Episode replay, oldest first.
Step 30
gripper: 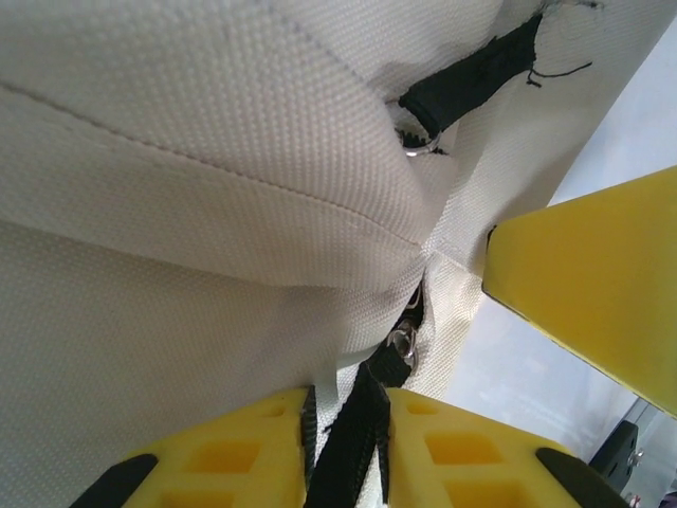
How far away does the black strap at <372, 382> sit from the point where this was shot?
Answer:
The black strap at <372, 382> is at a depth of 9.2 centimetres.
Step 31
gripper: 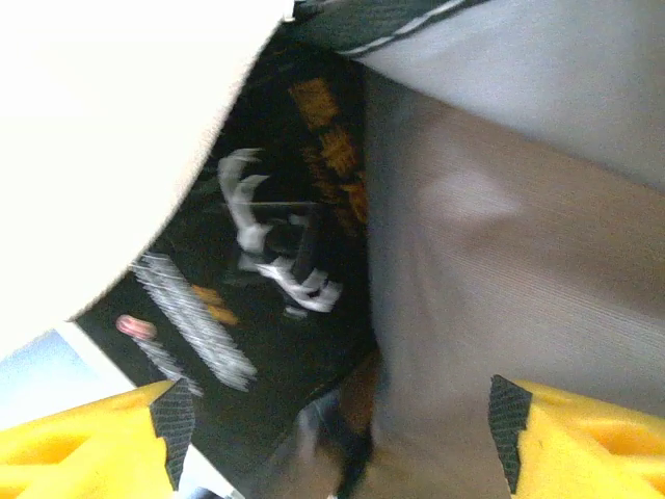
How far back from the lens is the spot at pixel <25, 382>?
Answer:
The estimated depth of the spot at pixel <25, 382> from the camera is 15.8 centimetres.
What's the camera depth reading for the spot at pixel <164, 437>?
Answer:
The spot at pixel <164, 437> sits 8.2 centimetres from the camera.
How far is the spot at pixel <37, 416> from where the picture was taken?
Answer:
Along the camera's viewing axis, the spot at pixel <37, 416> is 15.9 centimetres out.
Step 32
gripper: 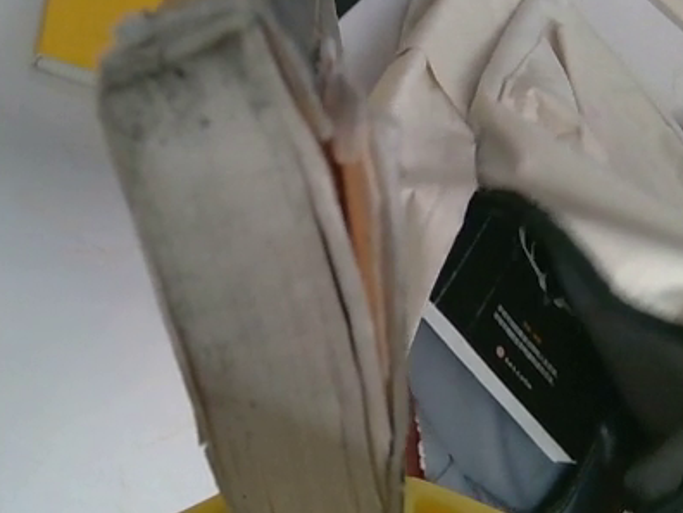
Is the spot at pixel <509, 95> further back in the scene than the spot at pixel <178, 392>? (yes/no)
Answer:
yes
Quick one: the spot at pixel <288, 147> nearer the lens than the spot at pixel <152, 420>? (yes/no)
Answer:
yes
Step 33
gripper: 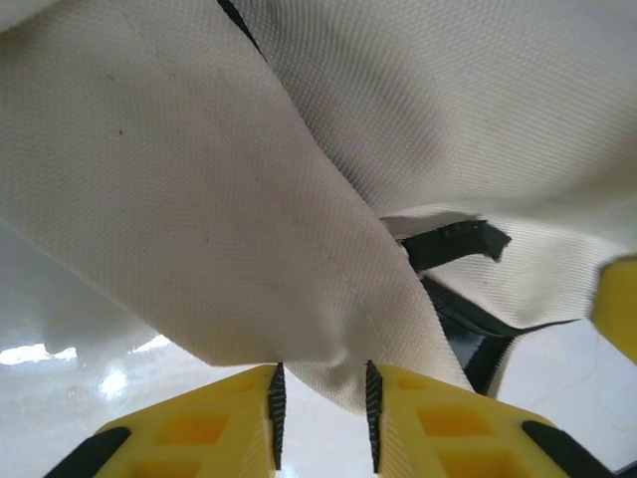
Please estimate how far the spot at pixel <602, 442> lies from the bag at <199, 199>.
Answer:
The distance separating the spot at pixel <602, 442> and the bag at <199, 199> is roughly 31.2 centimetres.
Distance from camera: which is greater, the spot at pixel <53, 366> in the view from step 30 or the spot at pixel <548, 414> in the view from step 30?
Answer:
Of the pair the spot at pixel <53, 366> in the view from step 30 and the spot at pixel <548, 414> in the view from step 30, the one farther out is the spot at pixel <548, 414> in the view from step 30.
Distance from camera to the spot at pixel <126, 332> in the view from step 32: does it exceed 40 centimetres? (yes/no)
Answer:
no
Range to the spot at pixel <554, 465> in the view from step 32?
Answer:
Relative to the camera, the spot at pixel <554, 465> in the view from step 32 sits at a depth of 42.6 centimetres.
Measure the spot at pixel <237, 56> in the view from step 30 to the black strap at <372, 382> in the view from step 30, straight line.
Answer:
As the crow flies, the spot at pixel <237, 56> in the view from step 30 to the black strap at <372, 382> in the view from step 30 is 7.0 centimetres.
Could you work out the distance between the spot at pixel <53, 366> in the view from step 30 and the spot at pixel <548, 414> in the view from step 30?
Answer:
The estimated distance from the spot at pixel <548, 414> in the view from step 30 to the spot at pixel <53, 366> in the view from step 30 is 24.6 centimetres.
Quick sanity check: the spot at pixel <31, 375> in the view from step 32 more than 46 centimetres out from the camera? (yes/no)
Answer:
no
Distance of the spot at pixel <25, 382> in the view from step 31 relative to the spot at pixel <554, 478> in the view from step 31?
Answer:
From the spot at pixel <554, 478> in the view from step 31 to the spot at pixel <25, 382> in the view from step 31 it is 18.2 centimetres.
